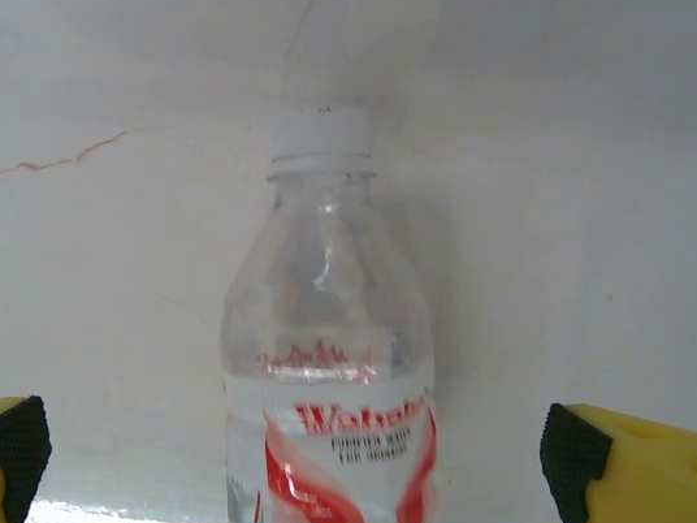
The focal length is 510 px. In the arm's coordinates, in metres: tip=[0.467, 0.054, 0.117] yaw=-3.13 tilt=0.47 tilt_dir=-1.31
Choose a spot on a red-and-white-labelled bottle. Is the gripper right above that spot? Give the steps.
Red-and-white-labelled bottle: at (329, 384)
Where the gripper would land: (311, 371)
Offset right in the image ≈ 0.005 m
Offset up in the image ≈ -0.003 m
Image right, in the arm's axes = (cos(yaw), sin(yaw)) = (cos(-3.13), sin(-3.13)) = (-1.000, -0.012)
Image up, in the arm's axes = (-sin(yaw), cos(yaw)) = (0.012, -1.000)
Move = offset right × image right + offset up × image up = 0.005 × (-1.000, -0.012) + (-0.003) × (0.012, -1.000) = (-0.005, 0.003) m
Goal = tip + move = (0.467, 0.054) + (-0.005, 0.003) = (0.462, 0.057) m
Length of the move = √((-0.005)² + 0.003²) = 0.006 m
Lined up (within 0.02 m)? 0.006 < 0.02, so yes
